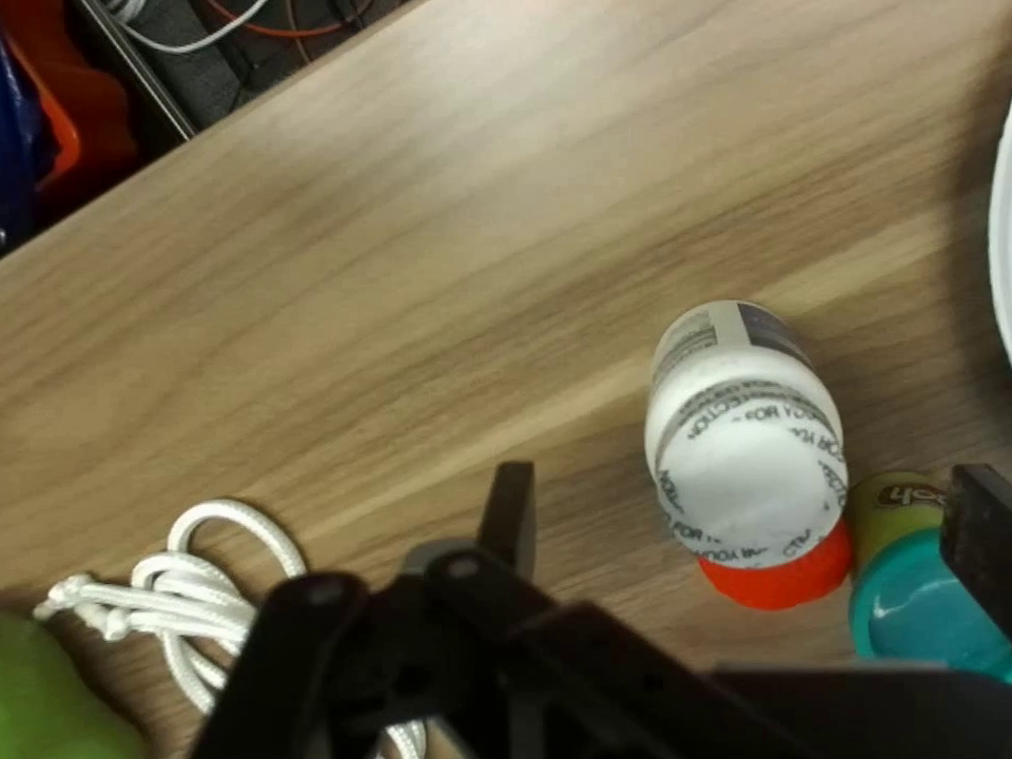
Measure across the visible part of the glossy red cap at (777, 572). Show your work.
True size ≈ 3.9 cm
Edges: (718, 589), (851, 553)
Size in pixels = sqrt((851 - 718)^2 + (589 - 553)^2) = 138 px
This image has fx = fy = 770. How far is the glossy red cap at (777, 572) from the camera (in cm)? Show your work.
Depth = focal length * true size / size in pixels = 770 * 3.9 / 138 = 21.8 cm
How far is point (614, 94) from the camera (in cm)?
22.0
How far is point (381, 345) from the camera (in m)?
0.250
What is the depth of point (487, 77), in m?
0.222
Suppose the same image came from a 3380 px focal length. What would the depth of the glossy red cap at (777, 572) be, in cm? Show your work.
Depth = focal length * true size / size in pixels = 3380 * 3.9 / 138 = 95.5 cm
